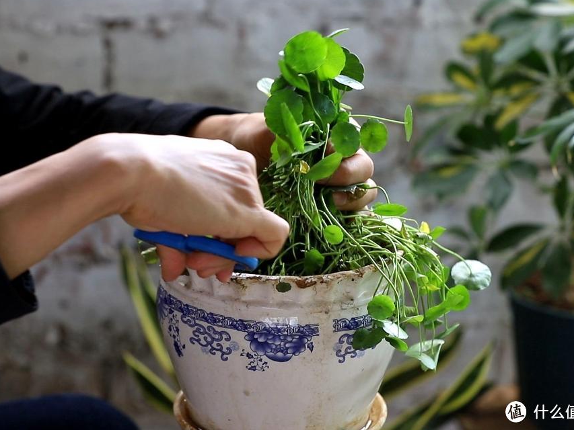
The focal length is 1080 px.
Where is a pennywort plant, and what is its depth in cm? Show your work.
Location: (356, 232)
Edge pixels: (281, 53), (435, 367)
Span in pixels = √((435 - 281)² + (367 - 53)²) = 350 px
Actual span ≈ 24.9 cm
Distance = focal length × actual span / span in pixels = 1080 × 24.9 / 350 = 76.8 cm
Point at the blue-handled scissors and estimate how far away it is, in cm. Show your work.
Location: (198, 246)
Edge pixels: (134, 230), (257, 262)
Span in pixels = √((257 - 134)² + (262 - 230)²) = 127 px
Actual span ≈ 8.5 cm
Distance = focal length × actual span / span in pixels = 1080 × 8.5 / 127 = 72.3 cm
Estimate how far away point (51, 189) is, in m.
0.67
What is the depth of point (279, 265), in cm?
78.5
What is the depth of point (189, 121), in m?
0.91
